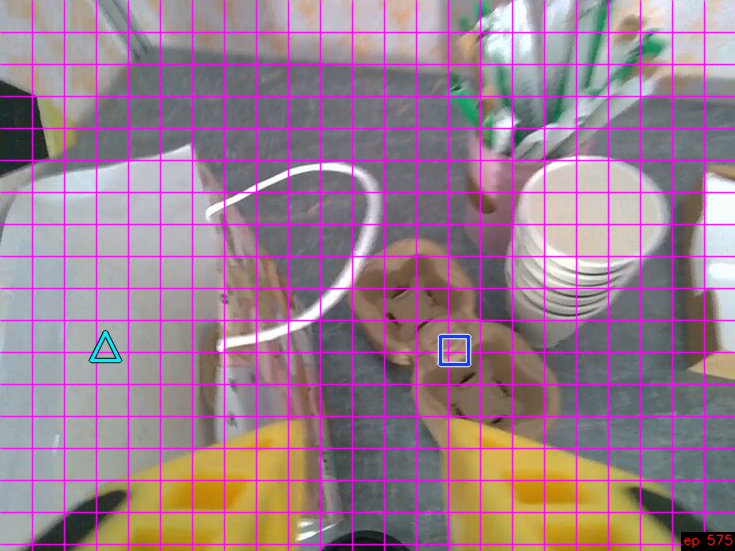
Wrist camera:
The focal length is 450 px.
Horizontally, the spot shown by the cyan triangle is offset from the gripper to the left.
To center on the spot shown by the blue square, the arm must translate right.
